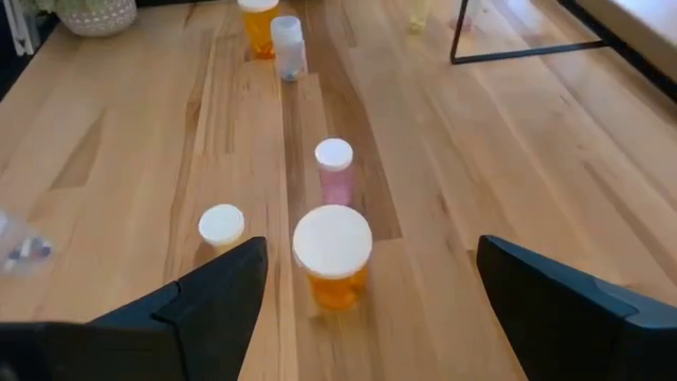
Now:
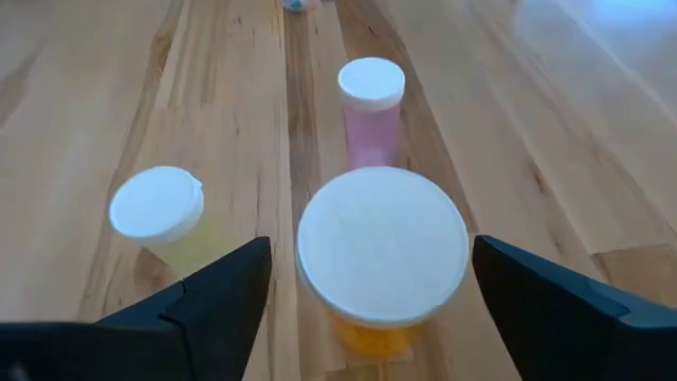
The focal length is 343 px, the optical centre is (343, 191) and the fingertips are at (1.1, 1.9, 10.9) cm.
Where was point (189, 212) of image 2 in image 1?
[238, 229]
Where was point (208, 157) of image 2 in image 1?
[233, 190]
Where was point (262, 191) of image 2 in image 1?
[269, 212]
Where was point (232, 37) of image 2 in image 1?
[243, 100]
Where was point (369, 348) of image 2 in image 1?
[332, 302]
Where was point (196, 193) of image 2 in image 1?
[242, 218]
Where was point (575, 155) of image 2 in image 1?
[470, 189]
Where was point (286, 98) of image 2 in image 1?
[283, 148]
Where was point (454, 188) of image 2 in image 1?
[388, 208]
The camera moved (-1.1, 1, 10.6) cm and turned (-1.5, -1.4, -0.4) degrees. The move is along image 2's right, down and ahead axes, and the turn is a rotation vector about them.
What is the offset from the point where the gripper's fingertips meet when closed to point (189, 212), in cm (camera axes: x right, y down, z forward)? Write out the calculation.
Match in image 1: (238, 229)
Lens distortion: small
With the camera's turn undone = (238, 229) rotated by (1.5, 1.4, 0.4) degrees = (247, 219)
Shift in x = 247 - 189 = 58 px
Pixels from centre = 247 - 343 = -96 px
Depth = (focal length * move right - pixels from centre * move ahead) / shift = (343 * (-1.1) - (-96) * 10.6) / 58 = (-377.3 - (-1017.6)) / 58 = 640.3 / 58 = 11.0 cm
Right of the camera = (x - centre x) * depth / focal length = (189 - 343) * 11.0 / 343 = -4.9 cm
Down from the camera = (y - centre y) * depth / focal length = (212 - 191) * 11.0 / 343 = 0.7 cm
Offset = (right, down, depth) - fingertips = (-4.9, 0.7, 11.0) - (1.1, 1.9, 10.9) = (-6.0, -1.2, 0.1) cm
Between the fingers? no
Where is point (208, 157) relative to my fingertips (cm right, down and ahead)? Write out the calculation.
Match in image 1: (233, 190)
Lens distortion: small
With the camera's turn undone = (233, 190) rotated by (1.5, 1.4, 0.4) degrees = (242, 180)
Shift in x = 242 - 208 = 34 px
Pixels from centre = 242 - 343 = -101 px
Depth = (focal length * move right - pixels from centre * move ahead) / shift = (343 * (-1.1) - (-101) * 10.6) / 34 = (-377.3 - (-1070.6)) / 34 = 693.3 / 34 = 20.4 cm
Right of the camera = (x - centre x) * depth / focal length = (208 - 343) * 20.4 / 343 = -8.0 cm
Down from the camera = (y - centre y) * depth / focal length = (157 - 191) * 20.4 / 343 = -2.0 cm
Offset = (right, down, depth) - fingertips = (-8.0, -2.0, 20.4) - (1.1, 1.9, 10.9) = (-9.1, -3.9, 9.5) cm
Between the fingers? no
